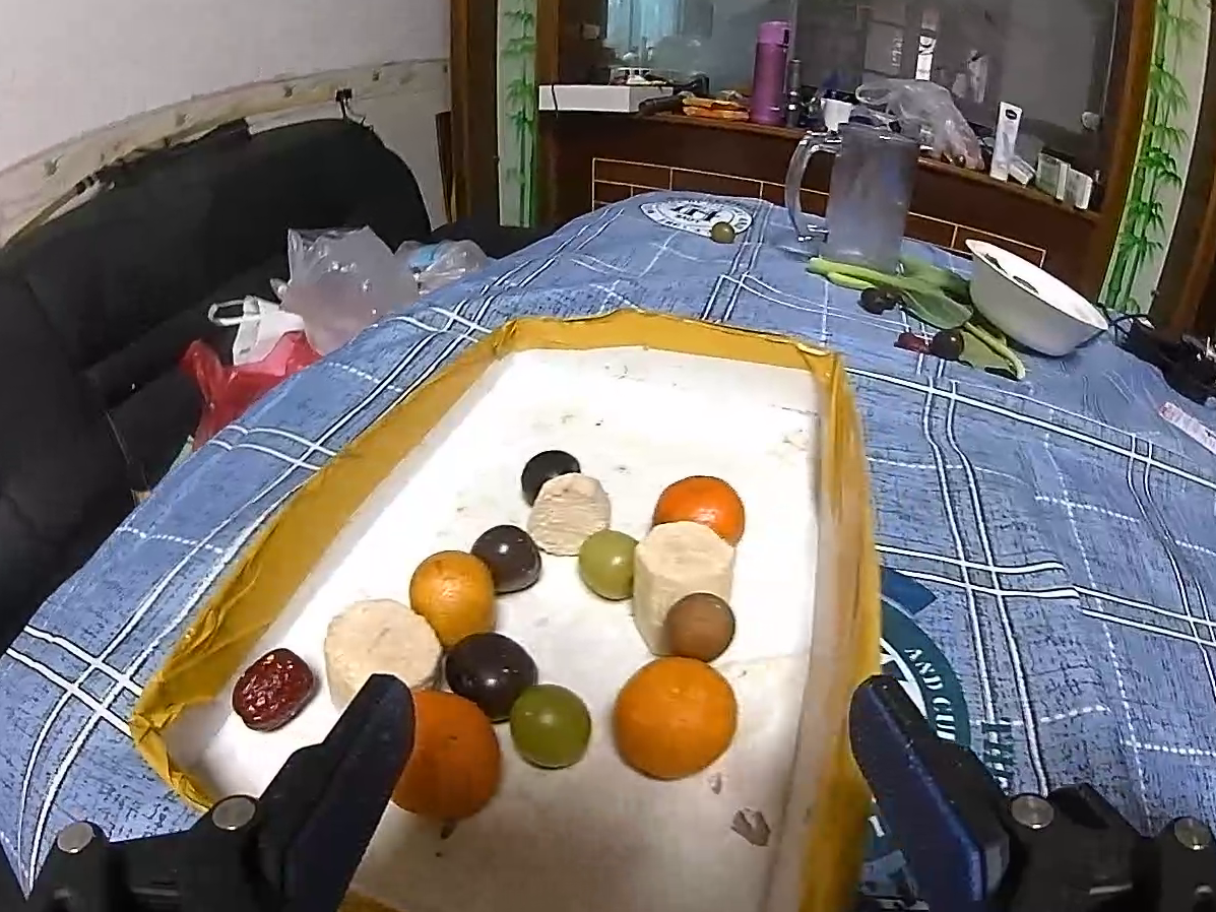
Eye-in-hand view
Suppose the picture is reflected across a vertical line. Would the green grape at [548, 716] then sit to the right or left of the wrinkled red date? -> left
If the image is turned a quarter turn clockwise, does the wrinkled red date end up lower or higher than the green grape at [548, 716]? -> higher
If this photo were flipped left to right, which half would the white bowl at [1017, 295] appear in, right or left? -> left
